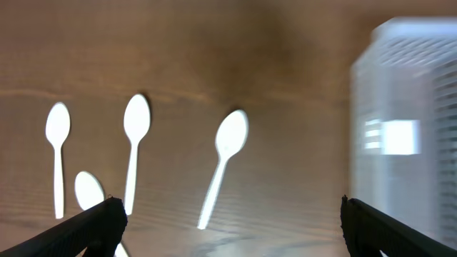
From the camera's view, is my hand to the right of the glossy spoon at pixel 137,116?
yes
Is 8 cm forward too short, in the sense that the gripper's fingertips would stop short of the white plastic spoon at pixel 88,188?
yes
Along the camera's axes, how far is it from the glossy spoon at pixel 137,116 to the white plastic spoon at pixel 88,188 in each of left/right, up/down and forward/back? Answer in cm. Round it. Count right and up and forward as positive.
[-7, -10, +0]
